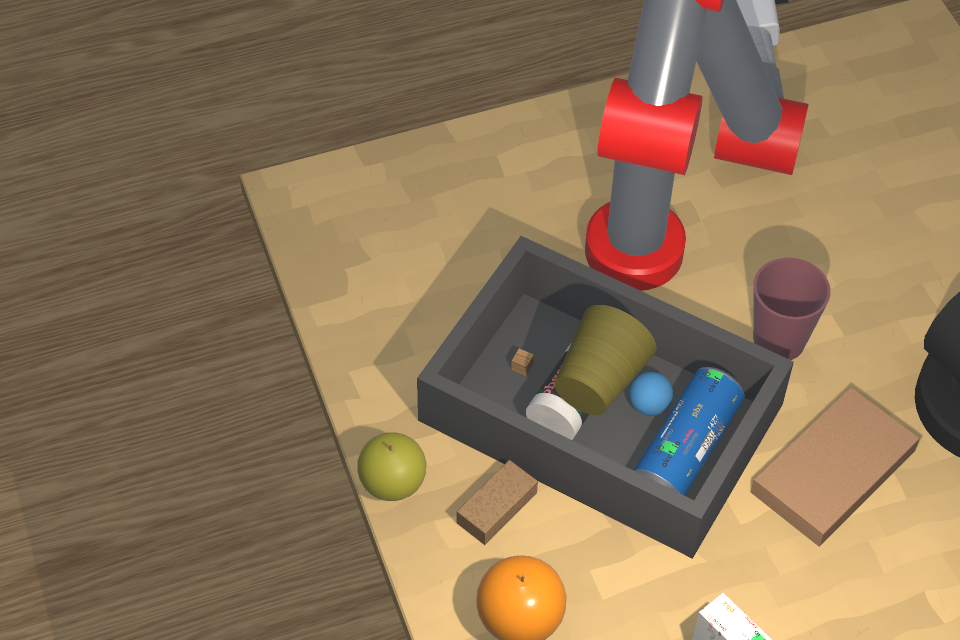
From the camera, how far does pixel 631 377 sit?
1772 millimetres

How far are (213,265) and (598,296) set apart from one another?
4.450ft

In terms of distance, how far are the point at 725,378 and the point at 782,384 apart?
5.5 centimetres

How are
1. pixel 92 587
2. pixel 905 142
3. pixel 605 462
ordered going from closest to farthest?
pixel 605 462
pixel 905 142
pixel 92 587

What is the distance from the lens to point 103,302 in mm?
3057

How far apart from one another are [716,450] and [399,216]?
42.8 cm

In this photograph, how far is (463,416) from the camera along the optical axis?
179.3 centimetres

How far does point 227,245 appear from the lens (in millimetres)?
3129

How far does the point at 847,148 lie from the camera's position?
81.08 inches

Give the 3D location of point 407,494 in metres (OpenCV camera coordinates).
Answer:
(-0.068, 0.164, 1.767)

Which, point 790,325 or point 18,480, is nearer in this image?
point 790,325

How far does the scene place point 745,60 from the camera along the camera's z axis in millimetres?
1867

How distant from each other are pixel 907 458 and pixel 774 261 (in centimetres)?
23.0

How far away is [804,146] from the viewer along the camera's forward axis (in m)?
2.060

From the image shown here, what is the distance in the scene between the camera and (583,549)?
1766 millimetres

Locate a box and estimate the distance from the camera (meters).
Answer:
(834, 466), 1.792 meters

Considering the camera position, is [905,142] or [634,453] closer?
[634,453]

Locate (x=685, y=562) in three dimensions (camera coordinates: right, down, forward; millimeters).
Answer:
(192, 226, 1759)
